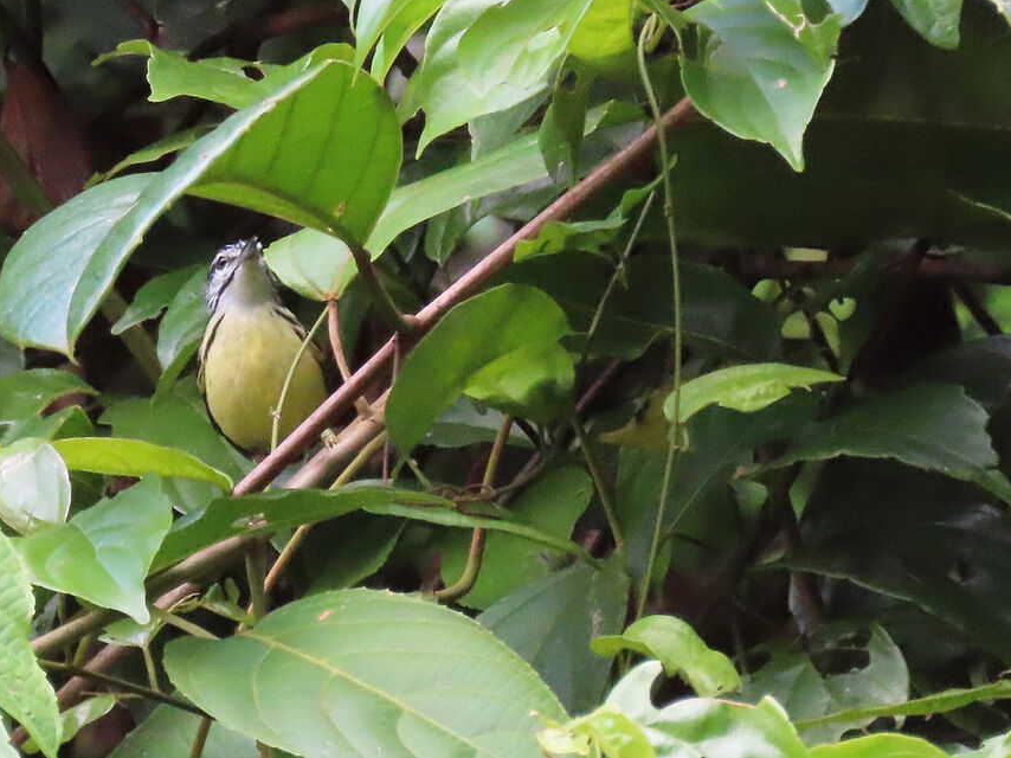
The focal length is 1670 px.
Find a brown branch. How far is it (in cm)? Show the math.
Pixel: (352, 390)
Edge pixels: (68, 687), (686, 98)
Size in pixels = √((686 − 68)² + (687 − 98)²) = 854 px
Real size ≈ 27.1 cm
Depth = focal length × real size ÷ size in pixels = 1670 × 27.1 ÷ 854 = 53.0 cm
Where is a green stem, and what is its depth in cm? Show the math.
Pixel: (675, 267)
Edge pixels: (641, 616), (655, 20)
Size in pixels = √((655 − 641)² + (616 − 20)²) = 596 px
Real size ≈ 17.7 cm
Depth = focal length × real size ÷ size in pixels = 1670 × 17.7 ÷ 596 = 49.6 cm
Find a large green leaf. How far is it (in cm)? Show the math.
Pixel: (367, 681)
Edge pixels: (163, 662), (556, 702)
Size in pixels = √((556 − 163)² + (702 − 662)²) = 395 px
Real size ≈ 10.5 cm
Depth = focal length × real size ÷ size in pixels = 1670 × 10.5 ÷ 395 = 44.4 cm
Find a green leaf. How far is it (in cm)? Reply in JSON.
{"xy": [210, 175], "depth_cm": 43.2}
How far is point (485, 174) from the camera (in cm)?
51.9
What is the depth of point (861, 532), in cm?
55.4
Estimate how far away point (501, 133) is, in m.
0.551
